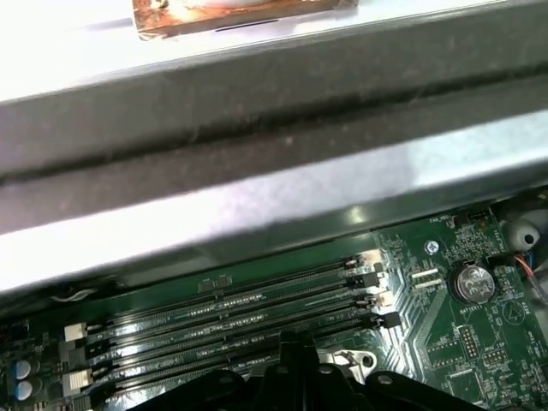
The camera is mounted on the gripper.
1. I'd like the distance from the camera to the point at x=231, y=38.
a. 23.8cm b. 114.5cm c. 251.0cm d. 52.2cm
a
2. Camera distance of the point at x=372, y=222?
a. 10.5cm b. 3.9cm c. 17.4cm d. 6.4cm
c
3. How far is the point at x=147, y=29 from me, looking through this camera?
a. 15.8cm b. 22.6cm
b
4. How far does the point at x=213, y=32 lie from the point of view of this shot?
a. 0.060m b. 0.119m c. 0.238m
c
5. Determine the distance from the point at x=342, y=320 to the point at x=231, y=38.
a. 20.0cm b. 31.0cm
a
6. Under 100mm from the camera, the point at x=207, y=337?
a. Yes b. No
b
